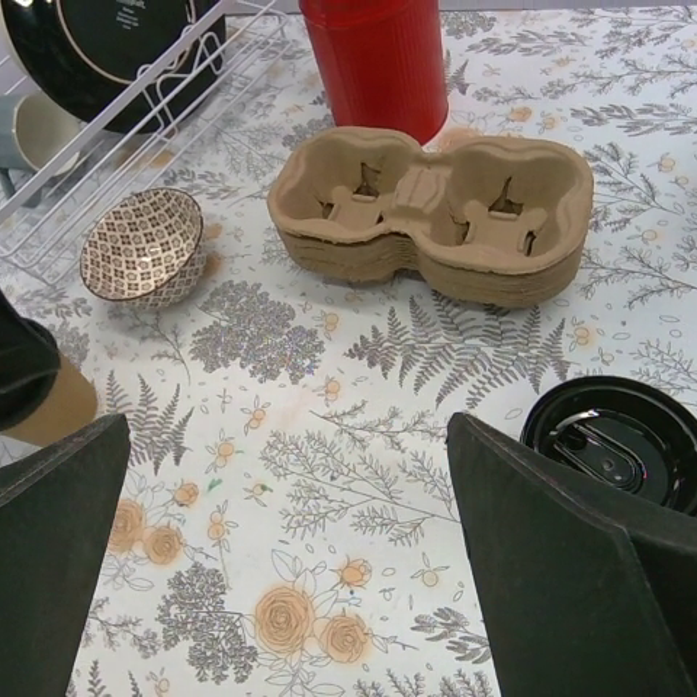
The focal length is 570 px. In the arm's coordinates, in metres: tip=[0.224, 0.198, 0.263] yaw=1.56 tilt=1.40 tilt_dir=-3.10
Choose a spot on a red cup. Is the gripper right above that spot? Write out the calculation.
Red cup: at (375, 47)
Going straight down, the gripper lands at: (417, 574)
Offset right in the picture: about 0.023 m, after correcting for the viewing angle (in raw pixels, the point is left of the landing spot)
Offset up in the picture: about 0.359 m
Picture right, in the arm's axes = (cos(yaw), sin(yaw)) = (cos(1.56), sin(1.56)) = (0.011, 1.000)
Picture up, in the arm's axes = (-sin(yaw), cos(yaw)) = (-1.000, 0.011)
Move = offset right * picture right + offset up * picture up = 0.023 * (0.011, 1.000) + 0.359 * (-1.000, 0.011) = (-0.359, 0.027) m
New position = tip + move = (0.224, 0.198) + (-0.359, 0.027) = (-0.135, 0.225) m
Distance to move = sqrt((-0.359)^2 + 0.027^2) = 0.360 m
Lined up (within 0.02 m)? 0.360 >= 0.02, so no
